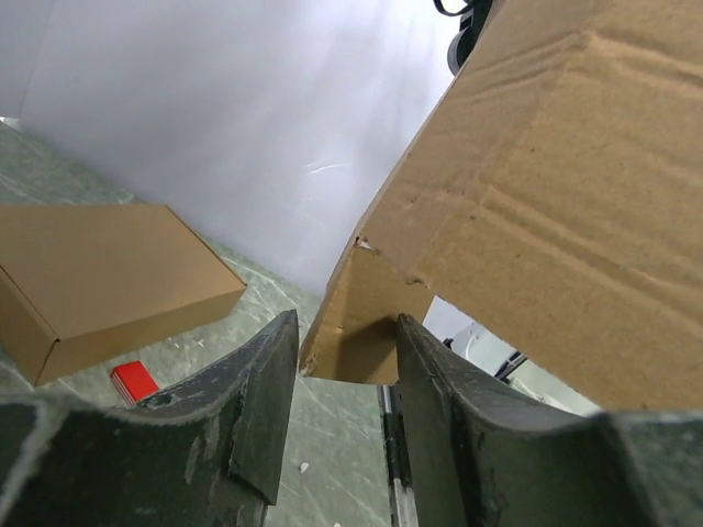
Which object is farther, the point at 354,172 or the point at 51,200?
the point at 354,172

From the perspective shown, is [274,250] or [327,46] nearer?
[327,46]

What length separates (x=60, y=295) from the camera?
0.392 metres

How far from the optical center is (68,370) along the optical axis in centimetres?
39.8

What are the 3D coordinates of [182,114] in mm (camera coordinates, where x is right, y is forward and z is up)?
(-277, 707, 251)

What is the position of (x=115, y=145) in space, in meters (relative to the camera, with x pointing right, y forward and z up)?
(-0.400, 0.727, 0.206)

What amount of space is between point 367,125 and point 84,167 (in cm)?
46.8

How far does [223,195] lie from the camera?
0.770 metres

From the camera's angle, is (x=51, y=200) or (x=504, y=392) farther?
(x=51, y=200)

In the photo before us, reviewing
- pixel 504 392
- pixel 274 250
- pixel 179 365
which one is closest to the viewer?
pixel 504 392

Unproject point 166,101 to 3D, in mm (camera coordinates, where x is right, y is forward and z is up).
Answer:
(-301, 698, 269)

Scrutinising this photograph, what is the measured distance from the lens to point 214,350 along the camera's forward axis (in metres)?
0.542

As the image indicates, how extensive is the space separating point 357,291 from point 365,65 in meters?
0.627

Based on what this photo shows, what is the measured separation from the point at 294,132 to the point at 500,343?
0.466m

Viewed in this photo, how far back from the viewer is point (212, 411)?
6.8cm

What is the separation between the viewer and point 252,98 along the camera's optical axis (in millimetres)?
698

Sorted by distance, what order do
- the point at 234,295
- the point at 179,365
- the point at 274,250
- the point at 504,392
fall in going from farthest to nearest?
the point at 274,250, the point at 234,295, the point at 179,365, the point at 504,392

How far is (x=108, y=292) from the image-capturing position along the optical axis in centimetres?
43.0

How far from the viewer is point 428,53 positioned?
67.5cm

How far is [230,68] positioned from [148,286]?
395 millimetres

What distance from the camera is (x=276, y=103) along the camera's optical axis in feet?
2.305

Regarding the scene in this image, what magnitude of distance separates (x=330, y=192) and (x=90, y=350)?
18.70 inches

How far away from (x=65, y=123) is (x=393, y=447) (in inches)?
28.99
